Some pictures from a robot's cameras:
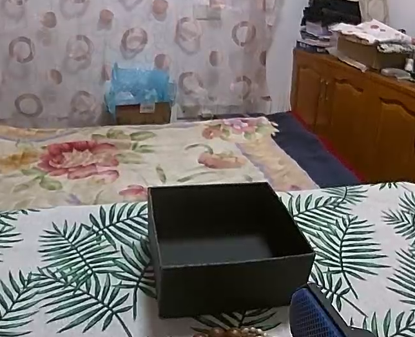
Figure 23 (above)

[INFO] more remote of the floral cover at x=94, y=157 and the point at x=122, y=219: The floral cover at x=94, y=157.
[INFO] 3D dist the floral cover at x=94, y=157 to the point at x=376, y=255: 3.5 feet.
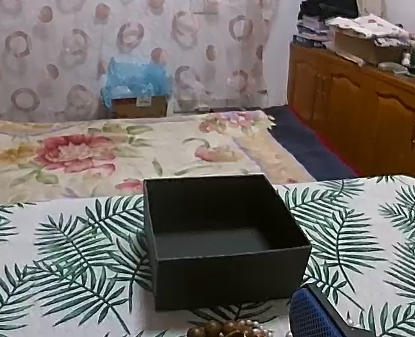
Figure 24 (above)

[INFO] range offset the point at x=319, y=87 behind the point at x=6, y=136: 2.9 feet.
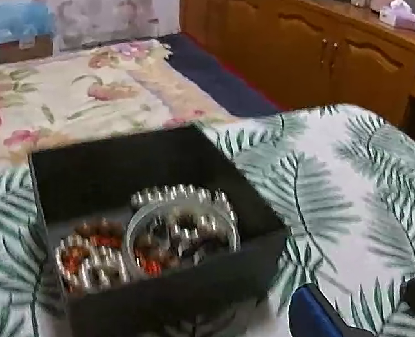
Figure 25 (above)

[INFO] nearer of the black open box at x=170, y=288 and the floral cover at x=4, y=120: The black open box.
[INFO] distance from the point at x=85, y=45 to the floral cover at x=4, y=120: 4.1 feet.
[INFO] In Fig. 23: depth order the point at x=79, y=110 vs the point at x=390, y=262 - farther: The point at x=79, y=110.
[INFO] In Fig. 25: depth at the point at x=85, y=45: 6.8 feet.
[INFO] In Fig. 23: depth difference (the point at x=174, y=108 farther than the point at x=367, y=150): 1.5 feet.
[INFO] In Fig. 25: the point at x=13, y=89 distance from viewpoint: 3.6 feet.
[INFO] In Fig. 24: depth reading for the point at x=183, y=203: 1.3 feet.
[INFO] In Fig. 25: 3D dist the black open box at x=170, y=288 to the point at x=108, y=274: 0.2 feet.
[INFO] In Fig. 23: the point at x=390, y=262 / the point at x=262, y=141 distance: 3.7 feet.
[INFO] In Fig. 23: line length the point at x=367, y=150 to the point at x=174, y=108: 3.7 feet.
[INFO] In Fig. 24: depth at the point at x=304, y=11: 7.5 feet.
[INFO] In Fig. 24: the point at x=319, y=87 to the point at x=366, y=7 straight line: 1.9 feet.
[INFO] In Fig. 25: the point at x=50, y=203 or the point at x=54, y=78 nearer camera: The point at x=50, y=203.
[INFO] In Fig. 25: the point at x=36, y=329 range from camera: 0.7 feet.
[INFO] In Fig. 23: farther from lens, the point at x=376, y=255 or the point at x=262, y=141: The point at x=262, y=141.
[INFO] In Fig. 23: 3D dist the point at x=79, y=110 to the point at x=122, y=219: 6.2 feet.
